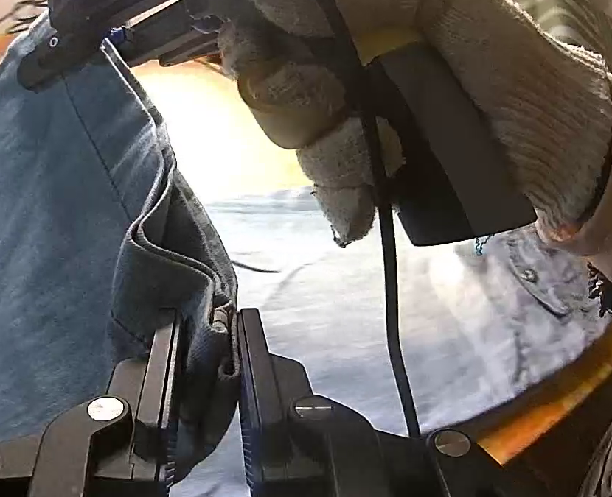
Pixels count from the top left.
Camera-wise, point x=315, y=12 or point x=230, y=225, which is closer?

point x=315, y=12

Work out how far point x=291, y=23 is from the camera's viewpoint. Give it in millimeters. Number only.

93

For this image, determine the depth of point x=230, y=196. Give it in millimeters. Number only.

330

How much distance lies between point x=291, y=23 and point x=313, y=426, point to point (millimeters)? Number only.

83

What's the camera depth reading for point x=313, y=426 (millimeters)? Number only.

74

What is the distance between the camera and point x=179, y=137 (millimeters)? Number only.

371

